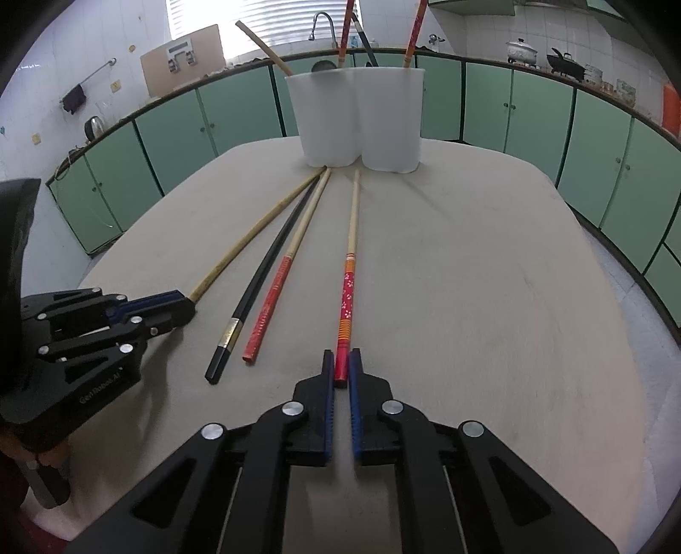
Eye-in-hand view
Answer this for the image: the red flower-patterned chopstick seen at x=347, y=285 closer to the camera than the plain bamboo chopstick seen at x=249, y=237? yes
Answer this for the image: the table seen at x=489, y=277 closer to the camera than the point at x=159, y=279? yes
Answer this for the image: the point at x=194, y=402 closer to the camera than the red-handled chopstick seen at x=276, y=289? yes
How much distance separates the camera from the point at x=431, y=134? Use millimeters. 1633 mm
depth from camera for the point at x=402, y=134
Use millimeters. 230 mm
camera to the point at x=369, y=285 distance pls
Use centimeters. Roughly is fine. 16 cm
